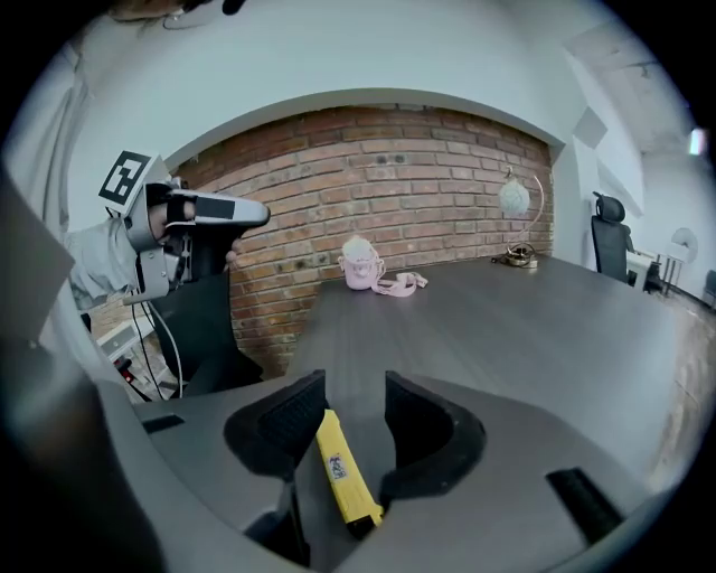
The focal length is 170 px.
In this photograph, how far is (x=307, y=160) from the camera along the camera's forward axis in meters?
0.534

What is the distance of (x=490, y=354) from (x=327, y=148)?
766mm

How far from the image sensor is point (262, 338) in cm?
78.5

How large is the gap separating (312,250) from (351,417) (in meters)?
0.594

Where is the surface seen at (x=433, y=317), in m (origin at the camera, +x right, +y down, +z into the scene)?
(0.165, 0.062, 0.337)

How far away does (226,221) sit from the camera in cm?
13.5

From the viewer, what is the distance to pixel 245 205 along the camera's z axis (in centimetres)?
14.6

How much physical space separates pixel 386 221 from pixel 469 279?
1.210ft

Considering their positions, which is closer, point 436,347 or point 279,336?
point 436,347

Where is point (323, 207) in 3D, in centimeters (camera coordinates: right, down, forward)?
(-12.0, -30.6, 60.1)

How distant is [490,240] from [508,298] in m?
0.495

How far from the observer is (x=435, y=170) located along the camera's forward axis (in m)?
0.565

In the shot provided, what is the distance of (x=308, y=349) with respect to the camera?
0.306m

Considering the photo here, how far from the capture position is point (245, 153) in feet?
1.629

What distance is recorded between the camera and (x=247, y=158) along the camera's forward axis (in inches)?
19.88

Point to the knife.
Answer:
[342, 477]

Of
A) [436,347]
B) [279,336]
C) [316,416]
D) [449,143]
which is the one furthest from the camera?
[279,336]

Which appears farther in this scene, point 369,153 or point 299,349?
point 369,153
